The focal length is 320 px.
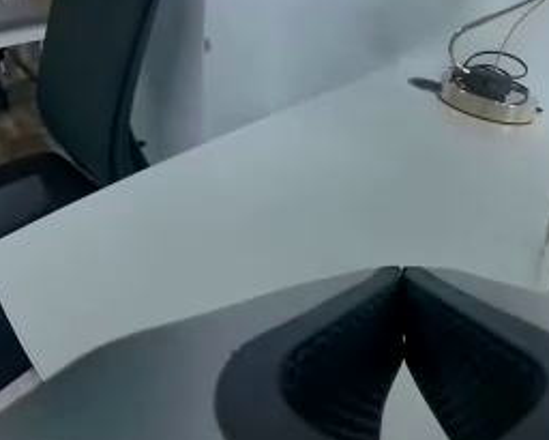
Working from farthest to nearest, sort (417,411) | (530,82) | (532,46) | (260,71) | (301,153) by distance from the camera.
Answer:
(260,71) > (530,82) > (532,46) > (301,153) > (417,411)

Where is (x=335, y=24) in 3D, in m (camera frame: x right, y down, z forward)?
(0.099, -0.378, 0.556)

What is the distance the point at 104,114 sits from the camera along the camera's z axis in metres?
0.47

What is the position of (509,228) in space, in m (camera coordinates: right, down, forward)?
(0.154, 0.015, 0.185)

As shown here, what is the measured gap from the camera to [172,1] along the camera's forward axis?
0.55 metres

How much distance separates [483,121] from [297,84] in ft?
1.54

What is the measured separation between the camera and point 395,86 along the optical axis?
15.89 inches

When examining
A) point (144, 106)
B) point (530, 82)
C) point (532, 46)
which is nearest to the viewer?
point (532, 46)

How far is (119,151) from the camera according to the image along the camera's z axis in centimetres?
49.7

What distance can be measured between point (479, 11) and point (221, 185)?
48.2 cm

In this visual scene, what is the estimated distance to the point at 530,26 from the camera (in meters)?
0.33

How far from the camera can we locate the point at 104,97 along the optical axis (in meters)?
0.47

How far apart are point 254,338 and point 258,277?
0.321ft

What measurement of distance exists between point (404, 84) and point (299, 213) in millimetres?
326

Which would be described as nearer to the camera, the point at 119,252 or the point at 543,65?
the point at 119,252

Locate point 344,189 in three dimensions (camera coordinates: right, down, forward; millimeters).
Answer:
(47, -20, 227)

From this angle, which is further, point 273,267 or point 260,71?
point 260,71

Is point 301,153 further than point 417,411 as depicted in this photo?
Yes

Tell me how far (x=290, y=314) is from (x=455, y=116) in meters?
0.35

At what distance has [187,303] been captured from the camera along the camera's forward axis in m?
0.16

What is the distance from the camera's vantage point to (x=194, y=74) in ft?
1.97

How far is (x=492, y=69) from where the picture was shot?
352 millimetres
